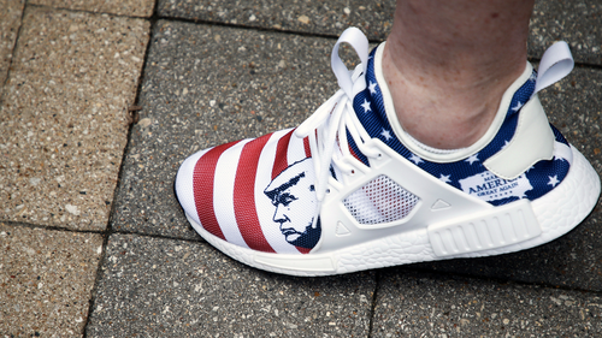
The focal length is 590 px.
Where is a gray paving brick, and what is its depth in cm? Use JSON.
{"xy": [219, 295], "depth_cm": 42.9}
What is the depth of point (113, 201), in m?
0.454
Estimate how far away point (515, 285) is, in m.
0.428
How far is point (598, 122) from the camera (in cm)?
46.9
